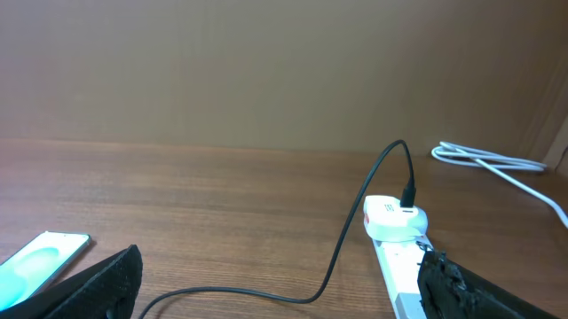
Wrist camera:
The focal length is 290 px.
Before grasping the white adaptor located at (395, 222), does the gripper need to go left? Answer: no
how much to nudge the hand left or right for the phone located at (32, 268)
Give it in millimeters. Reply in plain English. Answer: Relative to the jaws, the side-to-side position of the phone located at (32, 268) is 272 mm to the left.
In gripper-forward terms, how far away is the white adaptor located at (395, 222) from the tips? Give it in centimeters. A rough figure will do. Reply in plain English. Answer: In the gripper's forward direction, the gap from the tips to the white adaptor located at (395, 222) measures 20 cm.
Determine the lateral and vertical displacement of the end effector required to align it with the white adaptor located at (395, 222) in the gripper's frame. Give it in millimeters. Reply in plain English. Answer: The in-plane displacement from the gripper axis to the white adaptor located at (395, 222) amounts to 130 mm to the right and 133 mm down.
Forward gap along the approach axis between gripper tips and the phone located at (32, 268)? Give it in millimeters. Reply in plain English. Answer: The approach depth from the fingertips to the phone located at (32, 268) is about 159 mm.
